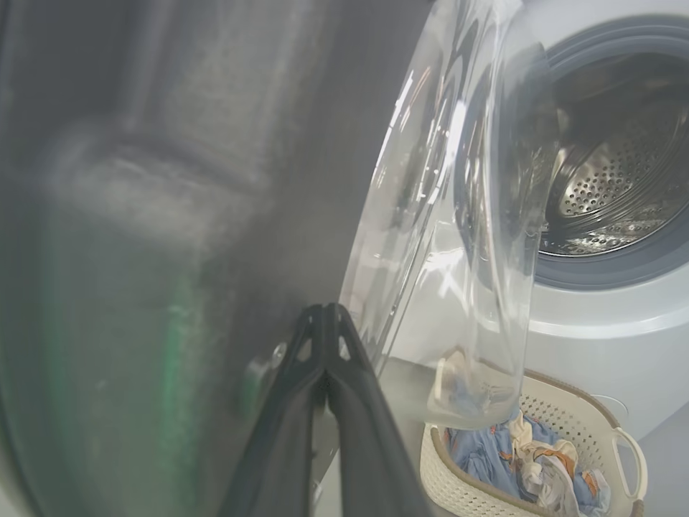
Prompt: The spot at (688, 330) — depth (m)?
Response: 0.46

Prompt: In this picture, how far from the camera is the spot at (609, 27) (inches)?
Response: 13

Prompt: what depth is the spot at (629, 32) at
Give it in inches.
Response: 13

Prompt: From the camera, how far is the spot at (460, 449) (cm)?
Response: 57

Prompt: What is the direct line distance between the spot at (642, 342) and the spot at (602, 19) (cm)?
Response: 41

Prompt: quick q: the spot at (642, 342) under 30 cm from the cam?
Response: no

